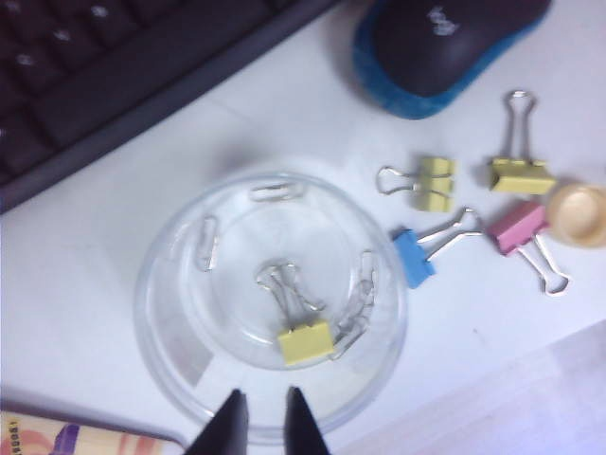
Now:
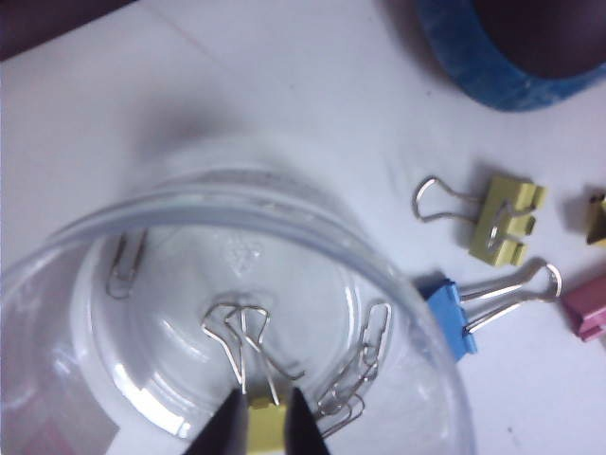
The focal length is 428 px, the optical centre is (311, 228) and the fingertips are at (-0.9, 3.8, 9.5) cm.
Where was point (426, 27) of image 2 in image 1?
[359, 82]
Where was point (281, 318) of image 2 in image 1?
[308, 271]
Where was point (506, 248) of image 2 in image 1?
[437, 201]
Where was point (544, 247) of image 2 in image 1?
[465, 198]
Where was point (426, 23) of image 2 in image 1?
[358, 80]
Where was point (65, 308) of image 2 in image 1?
[175, 283]
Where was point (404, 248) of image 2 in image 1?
[377, 214]
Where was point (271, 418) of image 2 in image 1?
[309, 333]
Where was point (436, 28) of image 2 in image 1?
[365, 82]
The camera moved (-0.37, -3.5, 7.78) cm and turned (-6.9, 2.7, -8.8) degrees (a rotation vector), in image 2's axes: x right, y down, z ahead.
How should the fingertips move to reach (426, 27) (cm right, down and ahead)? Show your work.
Same point in image 1: (359, 82)
Lens distortion: small
Corrected for the turn = (359, 82) rotated by (6.9, -2.7, 8.8) degrees = (367, 31)
Disparity in x = 367 - 426 = -59 px
Pixels from centre = 367 - 311 = 56 px
Depth = (focal length * move right - pixels from centre * move ahead) / disparity = (428 * (-0.37) - 56 * 7.78) / (-59) = (-158.36 - 435.68) / (-59) = -594.04 / (-59) = 10.1 cm
Right of the camera = (x - centre x) * depth / focal length = (426 - 311) * 10.1 / 428 = 2.7 cm
Down from the camera = (y - centre y) * depth / focal length = (27 - 228) * 10.1 / 428 = -4.7 cm
Offset = (right, down, depth) - fingertips = (2.7, -4.7, 10.1) - (-0.9, 3.8, 9.5) = (3.6, -8.5, 0.6) cm
Between the fingers? no
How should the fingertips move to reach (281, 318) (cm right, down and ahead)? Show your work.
Same point in image 1: (308, 271)
Lens distortion: small
Corrected for the turn = (308, 271) rotated by (6.9, -2.7, 8.8) degrees = (285, 217)
Disparity in y = 217 - 318 = -101 px
Pixels from centre = 217 - 228 = -11 px
Depth = (focal length * move down - pixels from centre * move ahead) / disparity = (428 * (-3.5) - (-11) * 7.78) / (-101) = (-1498 - (-85.58)) / (-101) = -1412.42 / (-101) = 14.0 cm
Right of the camera = (x - centre x) * depth / focal length = (281 - 311) * 14.0 / 428 = -1.0 cm
Down from the camera = (y - centre y) * depth / focal length = (318 - 228) * 14.0 / 428 = 2.9 cm
Offset = (right, down, depth) - fingertips = (-1.0, 2.9, 14.0) - (-0.9, 3.8, 9.5) = (-0.1, -0.9, 4.5) cm
Between the fingers? no
